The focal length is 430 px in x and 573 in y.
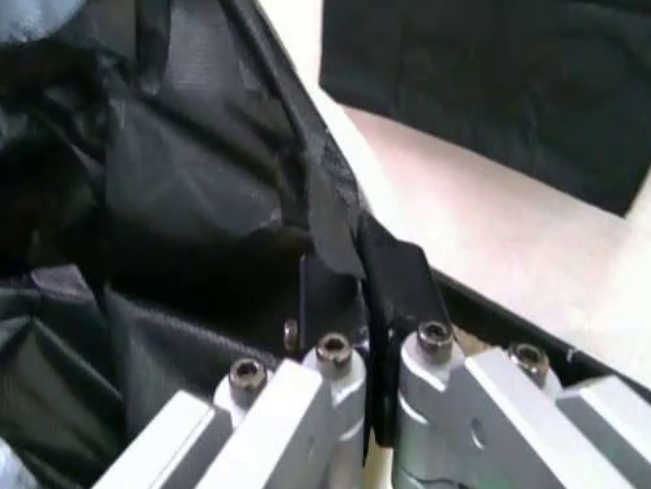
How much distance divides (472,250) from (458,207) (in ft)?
0.15

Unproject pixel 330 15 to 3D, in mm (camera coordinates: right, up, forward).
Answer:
(4, 178, 433)

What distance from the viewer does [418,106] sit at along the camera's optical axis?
423 millimetres

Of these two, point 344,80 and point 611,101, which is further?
point 344,80

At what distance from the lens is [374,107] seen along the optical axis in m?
0.45

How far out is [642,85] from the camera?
0.32 metres

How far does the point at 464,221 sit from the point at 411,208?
0.07 m

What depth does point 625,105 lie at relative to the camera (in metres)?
0.33

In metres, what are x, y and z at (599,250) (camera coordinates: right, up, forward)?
(0.271, -0.004, 0.429)

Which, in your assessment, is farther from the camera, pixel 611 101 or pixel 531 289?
pixel 531 289

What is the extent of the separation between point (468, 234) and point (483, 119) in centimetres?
13.6

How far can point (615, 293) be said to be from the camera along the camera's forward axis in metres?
0.44

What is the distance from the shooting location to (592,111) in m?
0.34

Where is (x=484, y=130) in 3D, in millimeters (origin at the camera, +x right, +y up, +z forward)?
(146, 80, 397)

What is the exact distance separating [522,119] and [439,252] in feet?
0.62

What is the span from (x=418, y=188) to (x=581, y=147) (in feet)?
0.61

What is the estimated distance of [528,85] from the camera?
1.187 feet

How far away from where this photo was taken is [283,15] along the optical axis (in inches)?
20.22

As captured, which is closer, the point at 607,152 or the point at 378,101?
the point at 607,152

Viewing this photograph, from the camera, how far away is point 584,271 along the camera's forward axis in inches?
17.53

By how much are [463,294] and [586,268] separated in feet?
0.46
